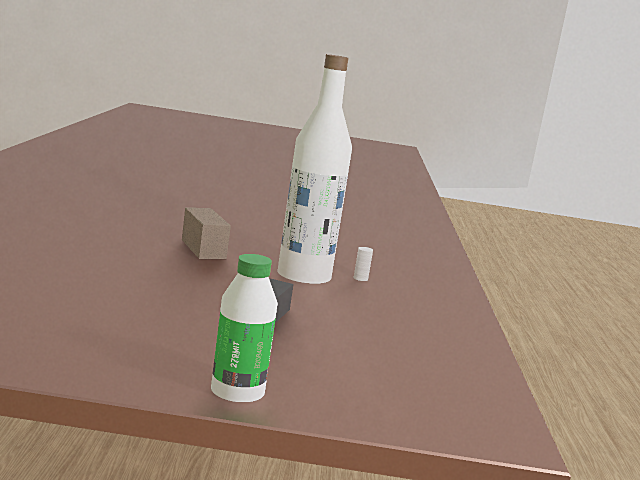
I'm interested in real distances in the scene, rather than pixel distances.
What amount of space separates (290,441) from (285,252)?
1.404 ft

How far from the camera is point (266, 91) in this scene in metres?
4.783

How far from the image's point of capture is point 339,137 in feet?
3.509

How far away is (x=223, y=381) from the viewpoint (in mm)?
751

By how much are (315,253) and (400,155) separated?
1269 millimetres

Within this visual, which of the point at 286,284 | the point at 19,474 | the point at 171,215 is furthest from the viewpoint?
the point at 19,474

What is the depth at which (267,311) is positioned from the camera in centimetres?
73.7

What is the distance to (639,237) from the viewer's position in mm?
5239

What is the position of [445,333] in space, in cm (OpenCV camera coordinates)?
(15.4, 11.4, 100.4)

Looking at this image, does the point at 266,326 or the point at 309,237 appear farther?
the point at 309,237

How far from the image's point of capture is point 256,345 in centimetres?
74.1

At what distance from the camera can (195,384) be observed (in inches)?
30.47

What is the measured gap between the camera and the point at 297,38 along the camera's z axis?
4.797 meters

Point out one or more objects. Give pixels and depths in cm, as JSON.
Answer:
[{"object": "box", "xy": [206, 233], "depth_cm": 113.3}, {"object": "bottle", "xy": [317, 184], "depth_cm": 107.4}]

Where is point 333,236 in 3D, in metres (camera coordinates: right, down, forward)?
(0.018, -0.005, 1.109)

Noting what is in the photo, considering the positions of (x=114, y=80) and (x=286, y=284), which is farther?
(x=114, y=80)

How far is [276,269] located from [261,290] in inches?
16.28

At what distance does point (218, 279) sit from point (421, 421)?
0.396 meters
